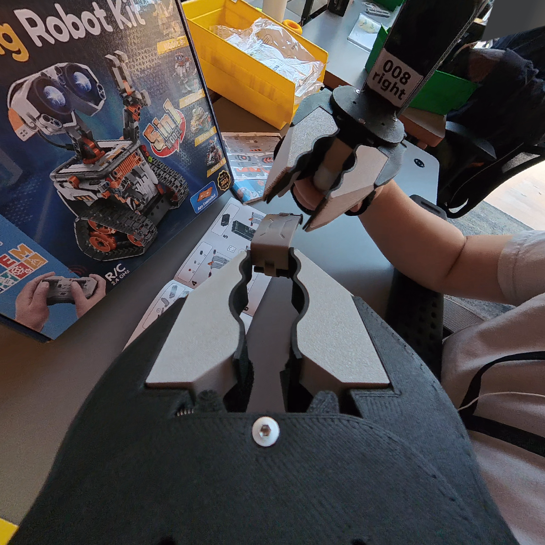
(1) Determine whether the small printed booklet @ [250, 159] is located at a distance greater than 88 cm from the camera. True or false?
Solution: False.
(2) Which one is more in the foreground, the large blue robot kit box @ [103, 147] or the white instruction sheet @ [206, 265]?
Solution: That's the large blue robot kit box.
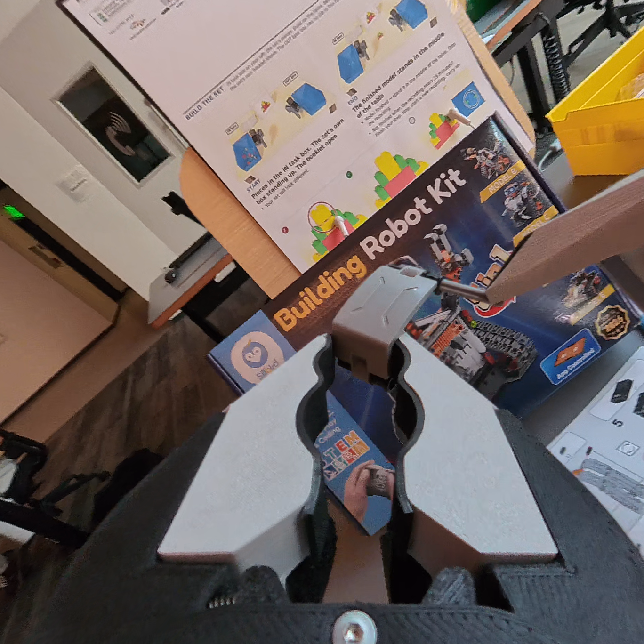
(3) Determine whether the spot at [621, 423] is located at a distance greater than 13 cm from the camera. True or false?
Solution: True.
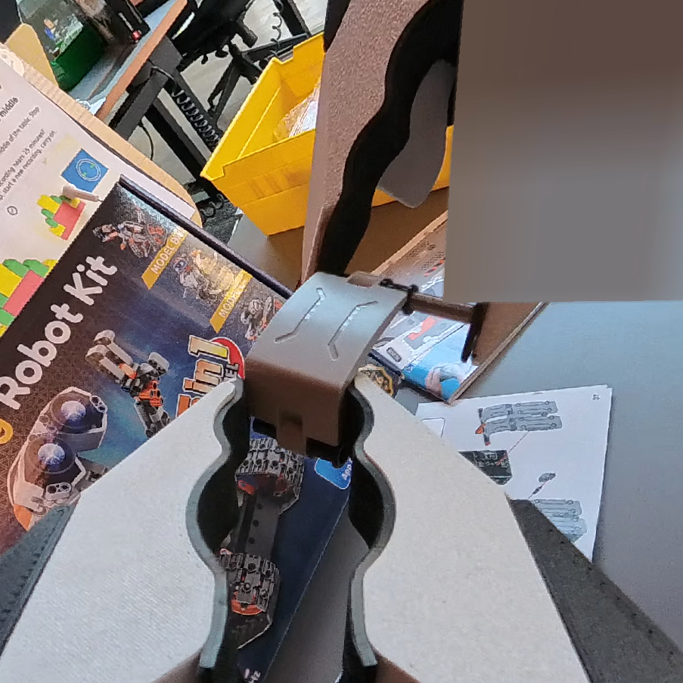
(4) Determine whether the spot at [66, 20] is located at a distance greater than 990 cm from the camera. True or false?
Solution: False.
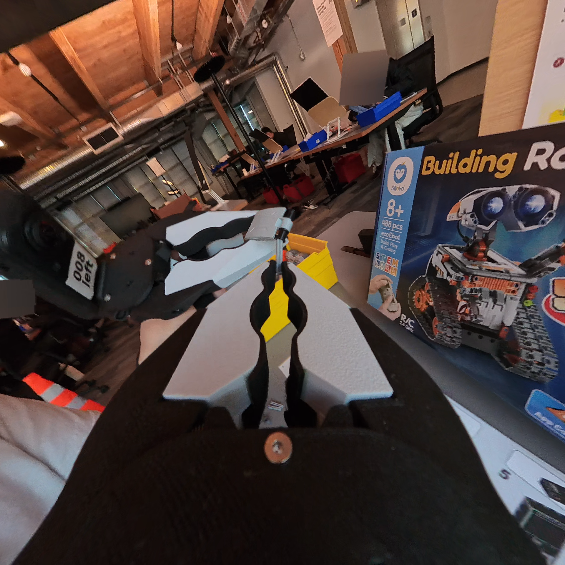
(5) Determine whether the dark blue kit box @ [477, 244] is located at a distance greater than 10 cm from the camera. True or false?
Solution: True.
